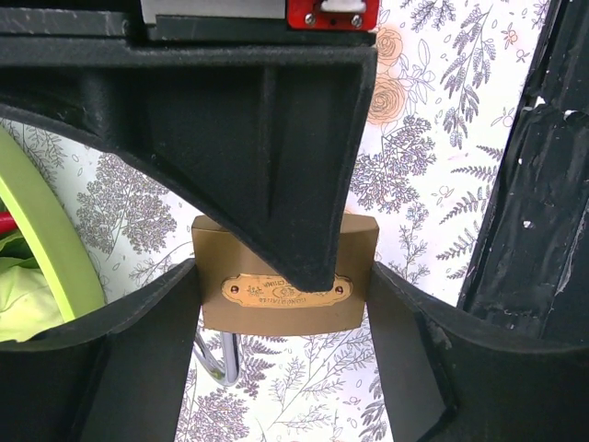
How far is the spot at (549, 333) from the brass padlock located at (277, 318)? 28.7 centimeters.
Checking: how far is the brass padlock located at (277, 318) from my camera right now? 14.2 centimeters.
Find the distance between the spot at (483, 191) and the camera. 29.4 centimeters.
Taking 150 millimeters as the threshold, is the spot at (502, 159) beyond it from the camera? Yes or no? Yes.
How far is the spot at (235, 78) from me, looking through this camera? 8.6 centimeters.
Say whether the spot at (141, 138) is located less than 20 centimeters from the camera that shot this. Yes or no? Yes.
